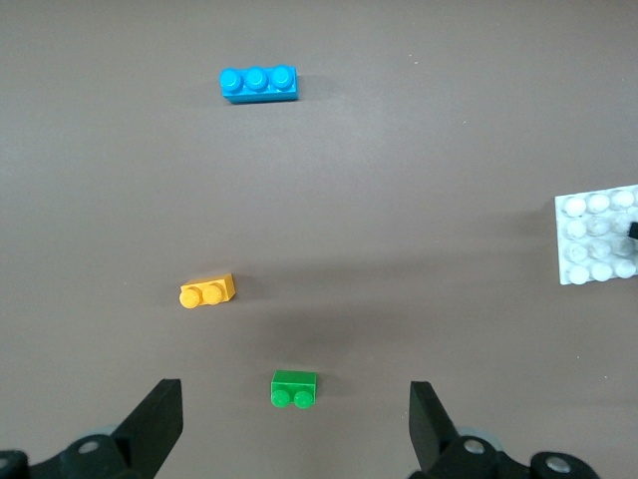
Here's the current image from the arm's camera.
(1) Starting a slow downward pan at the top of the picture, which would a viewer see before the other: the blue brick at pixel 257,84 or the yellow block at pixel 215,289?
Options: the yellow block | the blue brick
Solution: the blue brick
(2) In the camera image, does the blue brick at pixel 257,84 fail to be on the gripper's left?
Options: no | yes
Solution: no
